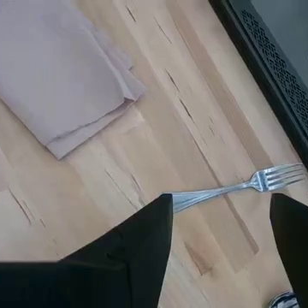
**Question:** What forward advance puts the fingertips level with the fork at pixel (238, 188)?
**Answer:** approx. 20.4 centimeters

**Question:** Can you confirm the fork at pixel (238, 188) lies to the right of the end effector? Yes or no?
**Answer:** yes

